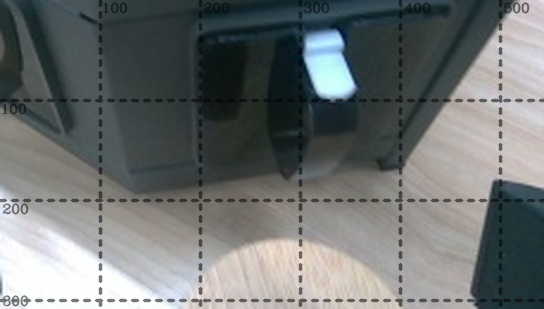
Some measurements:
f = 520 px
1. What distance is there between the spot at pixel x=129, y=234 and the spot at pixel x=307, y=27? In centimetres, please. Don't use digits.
thirteen centimetres
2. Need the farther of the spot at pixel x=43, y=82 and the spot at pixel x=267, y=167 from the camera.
the spot at pixel x=267, y=167
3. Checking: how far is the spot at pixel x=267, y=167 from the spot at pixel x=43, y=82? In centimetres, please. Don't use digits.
eleven centimetres
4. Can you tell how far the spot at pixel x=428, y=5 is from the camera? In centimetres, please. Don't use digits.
seventeen centimetres
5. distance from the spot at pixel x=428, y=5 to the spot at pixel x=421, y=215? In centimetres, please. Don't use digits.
twelve centimetres
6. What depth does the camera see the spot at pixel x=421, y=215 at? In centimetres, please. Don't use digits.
twenty-six centimetres
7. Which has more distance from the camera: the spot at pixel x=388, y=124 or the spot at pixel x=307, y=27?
the spot at pixel x=388, y=124
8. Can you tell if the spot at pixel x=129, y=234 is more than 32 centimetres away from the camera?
no
